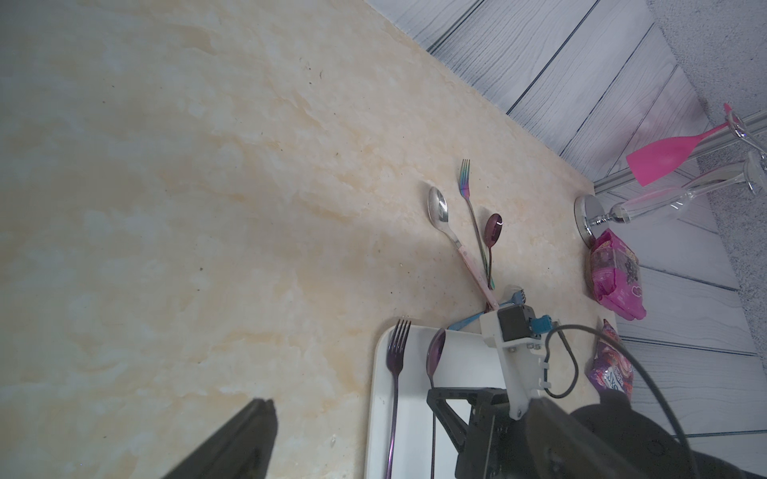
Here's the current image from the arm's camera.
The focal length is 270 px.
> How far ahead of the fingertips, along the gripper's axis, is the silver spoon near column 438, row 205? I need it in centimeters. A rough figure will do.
~32 centimeters
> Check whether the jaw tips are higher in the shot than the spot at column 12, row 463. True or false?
True
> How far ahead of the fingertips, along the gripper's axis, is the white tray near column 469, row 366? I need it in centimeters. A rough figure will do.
~20 centimeters
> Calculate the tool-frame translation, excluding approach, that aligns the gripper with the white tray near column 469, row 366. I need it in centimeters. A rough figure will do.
Right 11 centimeters, down 22 centimeters
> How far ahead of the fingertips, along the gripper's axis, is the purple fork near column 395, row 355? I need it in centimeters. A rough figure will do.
~16 centimeters
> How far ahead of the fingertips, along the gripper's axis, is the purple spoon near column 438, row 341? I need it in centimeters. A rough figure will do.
~18 centimeters
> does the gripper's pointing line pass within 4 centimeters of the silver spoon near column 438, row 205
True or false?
False
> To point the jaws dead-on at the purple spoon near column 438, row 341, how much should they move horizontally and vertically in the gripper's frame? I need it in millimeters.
Right 63 millimeters, down 163 millimeters
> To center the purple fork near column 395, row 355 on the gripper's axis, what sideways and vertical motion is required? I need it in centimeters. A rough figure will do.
Right 1 centimeter, down 16 centimeters
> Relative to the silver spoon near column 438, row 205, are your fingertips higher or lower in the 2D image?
Lower
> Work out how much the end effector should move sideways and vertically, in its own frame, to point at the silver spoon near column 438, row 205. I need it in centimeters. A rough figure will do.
Right 8 centimeters, down 4 centimeters
